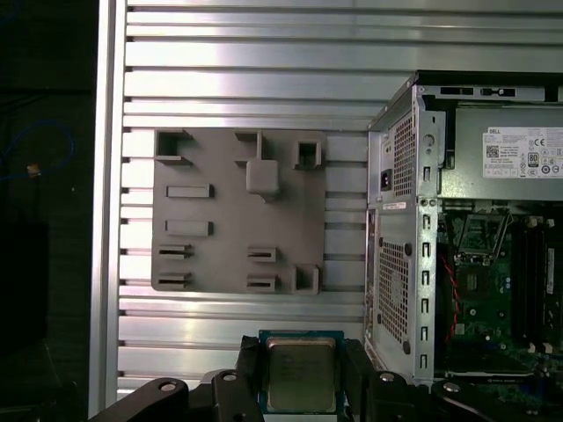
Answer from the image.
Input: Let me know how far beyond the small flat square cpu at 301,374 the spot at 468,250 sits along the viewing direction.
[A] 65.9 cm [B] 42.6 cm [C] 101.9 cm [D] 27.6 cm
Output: [D]
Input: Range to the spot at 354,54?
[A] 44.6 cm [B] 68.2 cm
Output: [A]
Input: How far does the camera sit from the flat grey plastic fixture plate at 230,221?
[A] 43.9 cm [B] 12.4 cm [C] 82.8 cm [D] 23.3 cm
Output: [A]
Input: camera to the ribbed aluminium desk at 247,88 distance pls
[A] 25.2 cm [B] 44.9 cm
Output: [B]
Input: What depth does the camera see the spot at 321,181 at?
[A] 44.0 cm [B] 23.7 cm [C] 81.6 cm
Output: [A]
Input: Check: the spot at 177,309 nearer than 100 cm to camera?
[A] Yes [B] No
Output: [A]
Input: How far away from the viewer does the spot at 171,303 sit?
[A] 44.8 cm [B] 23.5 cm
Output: [A]
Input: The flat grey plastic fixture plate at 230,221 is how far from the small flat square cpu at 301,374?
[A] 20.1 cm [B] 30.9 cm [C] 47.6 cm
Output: [B]
